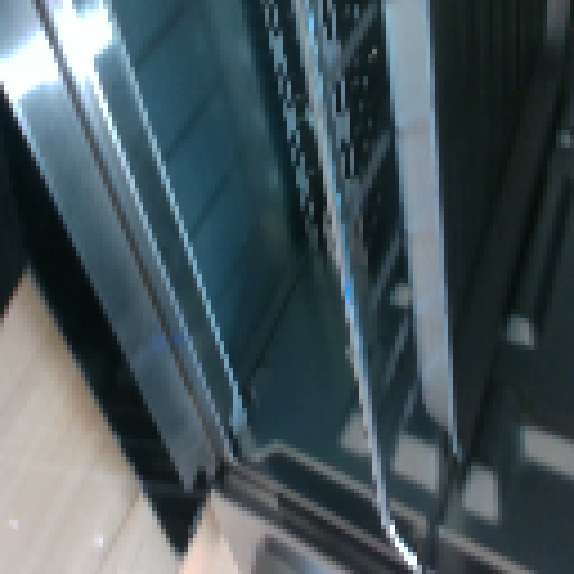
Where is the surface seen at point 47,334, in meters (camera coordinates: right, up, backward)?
(-0.074, -0.011, -0.171)

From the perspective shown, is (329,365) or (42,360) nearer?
(42,360)

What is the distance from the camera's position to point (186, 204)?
185mm

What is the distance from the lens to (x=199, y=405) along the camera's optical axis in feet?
0.668

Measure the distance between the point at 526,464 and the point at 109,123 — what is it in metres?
0.153

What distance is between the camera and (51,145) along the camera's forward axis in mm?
140

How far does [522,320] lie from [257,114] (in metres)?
0.119

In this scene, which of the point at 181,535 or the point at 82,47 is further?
the point at 181,535

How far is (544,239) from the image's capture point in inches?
9.21

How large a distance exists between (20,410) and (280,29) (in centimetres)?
14.0

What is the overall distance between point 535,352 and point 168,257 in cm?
13.6

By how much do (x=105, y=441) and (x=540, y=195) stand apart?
196 millimetres

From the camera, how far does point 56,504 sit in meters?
0.182

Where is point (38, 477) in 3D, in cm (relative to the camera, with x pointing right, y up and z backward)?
(-7.8, -4.5, -17.5)

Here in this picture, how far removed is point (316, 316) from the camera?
24.2 cm

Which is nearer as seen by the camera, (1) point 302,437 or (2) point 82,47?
(2) point 82,47

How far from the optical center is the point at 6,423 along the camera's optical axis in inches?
6.43

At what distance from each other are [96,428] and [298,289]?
0.099m

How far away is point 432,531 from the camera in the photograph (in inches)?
7.19

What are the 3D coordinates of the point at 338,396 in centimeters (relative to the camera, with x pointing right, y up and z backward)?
(2.0, -3.3, -21.8)

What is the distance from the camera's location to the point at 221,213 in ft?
0.671
